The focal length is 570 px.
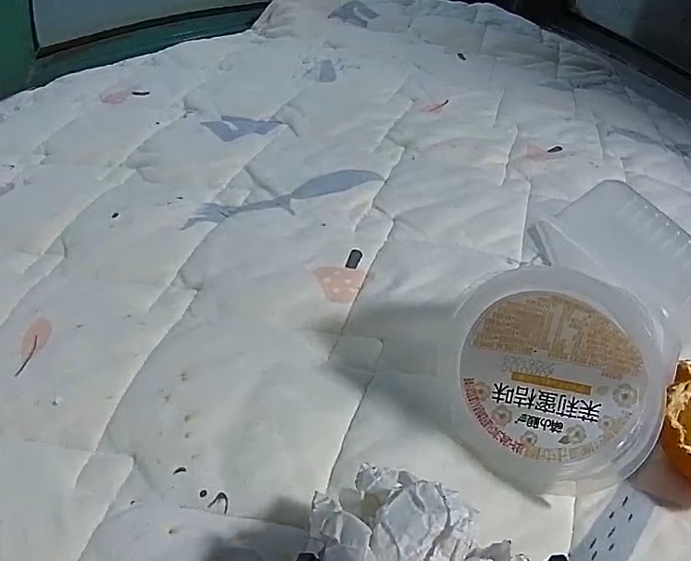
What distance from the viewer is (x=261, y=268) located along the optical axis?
0.236 m

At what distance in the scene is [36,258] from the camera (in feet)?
0.790

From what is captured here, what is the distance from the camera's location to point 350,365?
0.198 meters

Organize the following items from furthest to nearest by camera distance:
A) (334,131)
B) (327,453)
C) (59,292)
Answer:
(334,131)
(59,292)
(327,453)

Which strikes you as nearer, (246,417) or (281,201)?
(246,417)

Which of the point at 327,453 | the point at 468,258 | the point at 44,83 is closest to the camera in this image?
the point at 327,453

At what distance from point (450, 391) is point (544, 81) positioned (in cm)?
37.9

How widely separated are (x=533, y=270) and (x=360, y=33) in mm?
414

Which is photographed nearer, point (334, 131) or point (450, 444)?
point (450, 444)

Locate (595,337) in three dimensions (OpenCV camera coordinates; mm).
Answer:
(67, 13, 144)

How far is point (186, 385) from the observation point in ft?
0.617

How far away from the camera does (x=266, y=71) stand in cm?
41.8

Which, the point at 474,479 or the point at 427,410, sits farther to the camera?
the point at 427,410

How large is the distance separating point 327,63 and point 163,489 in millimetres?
368

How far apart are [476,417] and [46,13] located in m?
0.518

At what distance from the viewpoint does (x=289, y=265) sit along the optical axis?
9.38 inches

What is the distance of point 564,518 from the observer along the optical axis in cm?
15.3

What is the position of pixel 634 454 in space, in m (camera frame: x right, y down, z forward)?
(0.082, 0.047, 0.141)

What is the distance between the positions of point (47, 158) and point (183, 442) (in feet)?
0.782

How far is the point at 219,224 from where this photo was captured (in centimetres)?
26.0

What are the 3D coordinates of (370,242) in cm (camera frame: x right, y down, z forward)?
(1.1, -1.7, 25.4)

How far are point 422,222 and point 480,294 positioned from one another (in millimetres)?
112

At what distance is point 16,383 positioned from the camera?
0.608 ft
